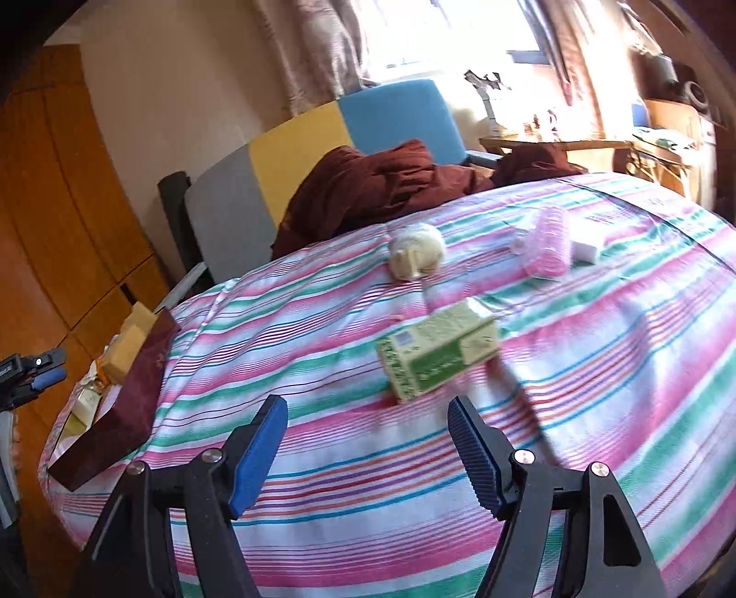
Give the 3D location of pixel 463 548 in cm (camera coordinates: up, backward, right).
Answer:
(-9.8, -8.9, 4.2)

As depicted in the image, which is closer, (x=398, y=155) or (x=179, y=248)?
(x=398, y=155)

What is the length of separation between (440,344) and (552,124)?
136.2cm

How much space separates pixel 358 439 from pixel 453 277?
0.595 ft

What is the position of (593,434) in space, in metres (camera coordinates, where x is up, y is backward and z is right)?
(-0.056, -0.100, 0.114)

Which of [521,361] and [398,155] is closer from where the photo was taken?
[521,361]

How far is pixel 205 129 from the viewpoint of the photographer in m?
0.957

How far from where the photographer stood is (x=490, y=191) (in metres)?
0.435

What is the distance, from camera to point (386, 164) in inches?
15.51

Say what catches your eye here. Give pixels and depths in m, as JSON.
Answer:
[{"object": "small white block", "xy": [589, 244], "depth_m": 0.197}, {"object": "striped cloth", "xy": [598, 368], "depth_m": 0.127}, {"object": "dark red crumpled cloth", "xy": [382, 184], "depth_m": 0.406}, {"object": "pink ribbed roll", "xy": [550, 250], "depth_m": 0.189}, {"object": "dark brown tray", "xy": [134, 386], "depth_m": 0.231}]

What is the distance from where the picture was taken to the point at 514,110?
83.5 cm

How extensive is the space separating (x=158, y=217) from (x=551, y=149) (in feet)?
5.711

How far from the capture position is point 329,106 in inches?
31.85

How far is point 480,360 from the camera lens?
164 mm

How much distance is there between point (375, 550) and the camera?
3.95 inches

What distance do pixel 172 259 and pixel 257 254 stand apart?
0.765 m

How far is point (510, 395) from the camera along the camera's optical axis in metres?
0.142

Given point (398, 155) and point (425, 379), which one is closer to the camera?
point (425, 379)
